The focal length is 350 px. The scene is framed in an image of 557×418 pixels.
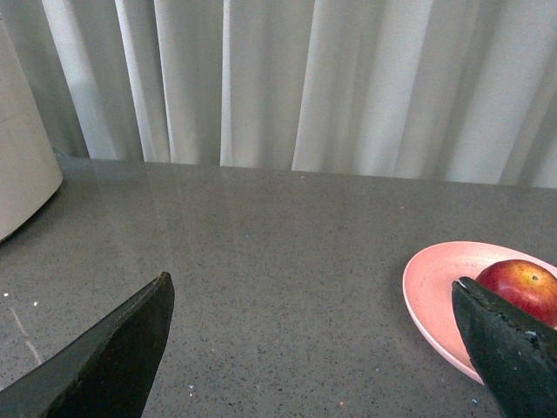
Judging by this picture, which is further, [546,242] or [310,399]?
[546,242]

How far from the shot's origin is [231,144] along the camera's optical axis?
711mm

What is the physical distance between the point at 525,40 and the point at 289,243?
19.63 inches

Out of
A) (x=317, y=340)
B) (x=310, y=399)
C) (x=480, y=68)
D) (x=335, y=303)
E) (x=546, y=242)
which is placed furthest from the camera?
(x=480, y=68)

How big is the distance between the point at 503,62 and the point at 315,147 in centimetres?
34.9

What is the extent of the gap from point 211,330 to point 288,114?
1.507 ft

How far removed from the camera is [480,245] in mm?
472

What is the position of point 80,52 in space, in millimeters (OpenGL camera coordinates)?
(-370, 303, -644)

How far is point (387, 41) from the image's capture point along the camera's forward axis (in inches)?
22.95

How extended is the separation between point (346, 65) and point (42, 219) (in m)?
0.59

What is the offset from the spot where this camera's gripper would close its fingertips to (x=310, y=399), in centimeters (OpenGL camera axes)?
(2.1, -14.9, -21.6)

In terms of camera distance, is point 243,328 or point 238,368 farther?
point 243,328

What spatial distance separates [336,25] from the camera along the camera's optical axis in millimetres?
571

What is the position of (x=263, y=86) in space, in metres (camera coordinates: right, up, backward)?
(-0.027, 0.239, -0.649)

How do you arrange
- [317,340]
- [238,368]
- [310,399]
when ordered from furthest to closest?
[317,340] → [238,368] → [310,399]

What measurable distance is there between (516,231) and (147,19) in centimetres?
71.5

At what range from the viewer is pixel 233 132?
2.270ft

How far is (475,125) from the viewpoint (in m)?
0.64

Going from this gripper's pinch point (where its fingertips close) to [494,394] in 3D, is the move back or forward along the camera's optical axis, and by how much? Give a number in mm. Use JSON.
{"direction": "back", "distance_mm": 19}

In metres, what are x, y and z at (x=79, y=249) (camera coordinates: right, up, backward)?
(-0.294, -0.052, -0.511)

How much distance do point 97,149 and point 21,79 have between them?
0.25 metres

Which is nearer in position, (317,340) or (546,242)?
(317,340)

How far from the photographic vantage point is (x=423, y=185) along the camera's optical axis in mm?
686

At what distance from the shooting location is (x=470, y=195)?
650 mm

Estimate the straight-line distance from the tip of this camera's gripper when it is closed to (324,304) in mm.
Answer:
330

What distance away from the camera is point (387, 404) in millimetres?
314

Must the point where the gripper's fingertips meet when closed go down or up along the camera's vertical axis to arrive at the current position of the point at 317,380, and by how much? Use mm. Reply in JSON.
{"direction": "down", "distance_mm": 139}
